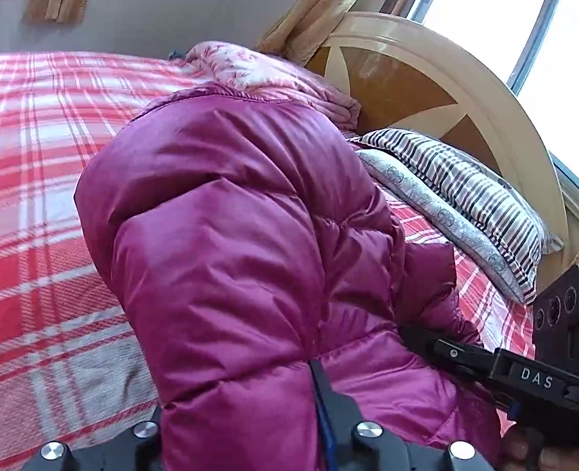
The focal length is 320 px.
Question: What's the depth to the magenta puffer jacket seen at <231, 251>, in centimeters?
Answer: 9.7 centimeters

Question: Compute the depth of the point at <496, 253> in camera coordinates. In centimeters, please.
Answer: 58.0 centimeters

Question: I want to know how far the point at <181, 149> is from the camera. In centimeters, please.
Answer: 11.2 centimeters

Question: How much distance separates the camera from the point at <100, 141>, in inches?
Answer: 13.3 inches

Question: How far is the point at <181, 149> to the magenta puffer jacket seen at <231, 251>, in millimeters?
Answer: 46 millimeters

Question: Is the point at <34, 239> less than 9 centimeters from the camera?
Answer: no

